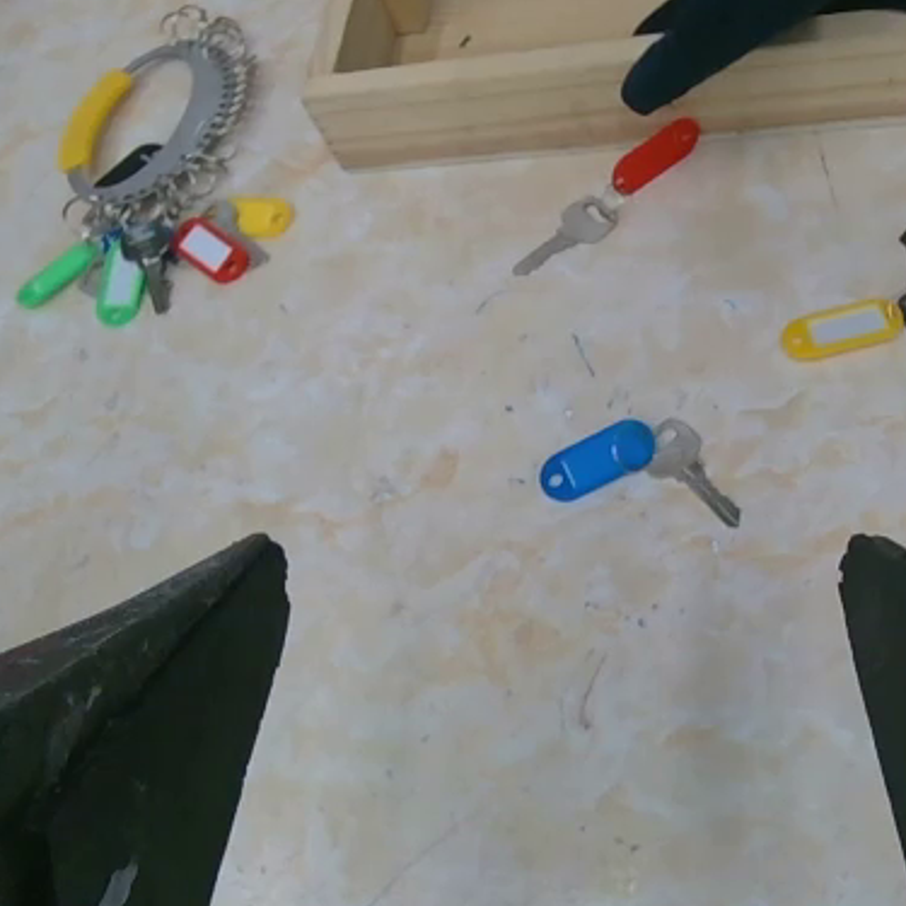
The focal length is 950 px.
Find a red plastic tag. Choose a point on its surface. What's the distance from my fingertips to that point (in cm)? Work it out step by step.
Where the fingertips would meet: pixel (570, 552), depth ≈ 14.9 cm
Red plastic tag: pixel (672, 143), depth ≈ 43.4 cm
Forward = object depth - fingertip depth = 43.4 - 14.9 = 28.5 cm
Right of the fingertips ≈ 4.0 cm
Down from the fingertips ≈ -14.8 cm
Straight-line distance = √(forward² + right² + down²) = √(28.5² + 4.0² + (-14.8)²) = 32.4 cm
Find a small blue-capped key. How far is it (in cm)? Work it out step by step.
Location: (612, 453)
Edges: (541, 487), (653, 435)
Size in the image = √((653 - 541)² + (487 - 435)²) = 123 px
Physical size ≈ 4.9 cm
Depth = focal length · physical size / size in the image = 950 · 4.9 / 123 = 37.8 cm
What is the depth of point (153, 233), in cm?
47.6
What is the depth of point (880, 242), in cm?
40.1
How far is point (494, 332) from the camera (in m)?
0.42
